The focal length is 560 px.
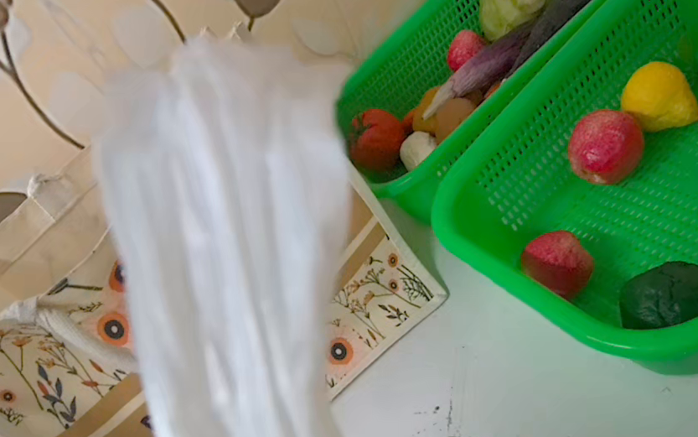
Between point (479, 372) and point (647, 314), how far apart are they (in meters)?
0.155

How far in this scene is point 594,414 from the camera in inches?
15.75

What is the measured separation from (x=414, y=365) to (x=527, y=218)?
0.547 ft

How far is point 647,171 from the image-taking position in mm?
506

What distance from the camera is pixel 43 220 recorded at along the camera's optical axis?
0.534 m

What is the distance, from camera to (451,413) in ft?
1.531

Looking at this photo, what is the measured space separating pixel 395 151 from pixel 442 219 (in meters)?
0.229

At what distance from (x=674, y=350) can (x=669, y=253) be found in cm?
15.8

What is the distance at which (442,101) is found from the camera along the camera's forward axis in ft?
2.096

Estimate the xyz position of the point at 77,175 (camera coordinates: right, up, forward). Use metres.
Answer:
(-0.270, 0.037, 0.564)

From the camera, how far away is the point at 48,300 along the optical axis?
0.389 meters

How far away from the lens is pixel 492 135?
511 millimetres

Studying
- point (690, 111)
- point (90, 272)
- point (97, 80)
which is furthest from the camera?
point (97, 80)

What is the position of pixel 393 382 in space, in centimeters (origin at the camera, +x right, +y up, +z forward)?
(4.3, -14.8, 52.3)

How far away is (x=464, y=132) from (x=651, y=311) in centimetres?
23.7

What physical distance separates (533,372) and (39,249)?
457mm

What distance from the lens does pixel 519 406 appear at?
1.430ft

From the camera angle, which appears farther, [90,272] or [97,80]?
[97,80]

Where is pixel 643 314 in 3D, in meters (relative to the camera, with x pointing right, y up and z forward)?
(0.190, -0.059, 0.363)

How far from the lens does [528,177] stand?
0.530m

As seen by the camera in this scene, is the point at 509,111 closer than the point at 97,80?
Yes

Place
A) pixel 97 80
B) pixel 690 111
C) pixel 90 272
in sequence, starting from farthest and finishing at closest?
pixel 97 80 > pixel 690 111 > pixel 90 272
